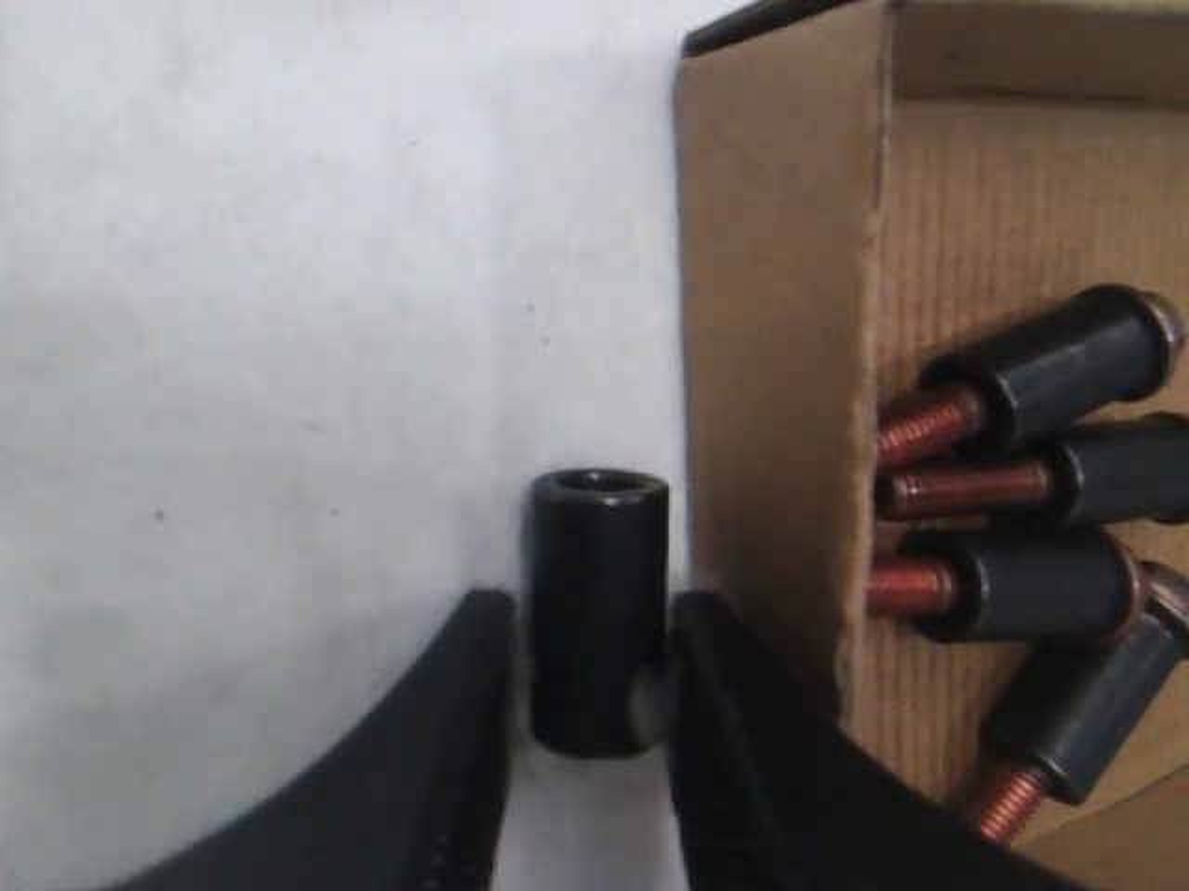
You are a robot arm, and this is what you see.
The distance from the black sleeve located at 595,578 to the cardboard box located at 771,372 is 3.1 cm.
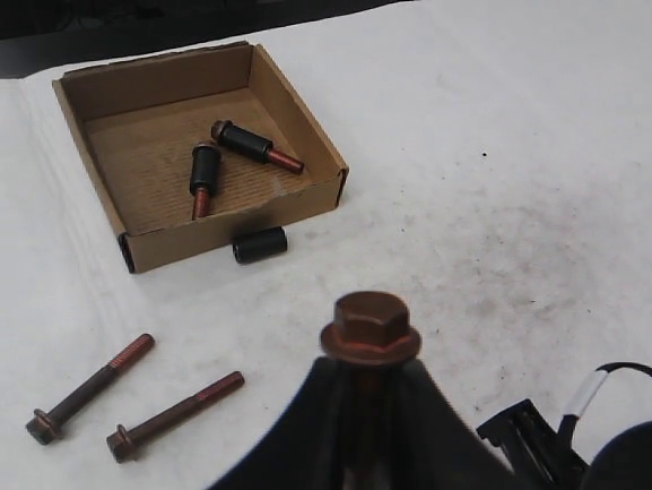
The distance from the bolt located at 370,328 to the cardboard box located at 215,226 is 26.4 cm.
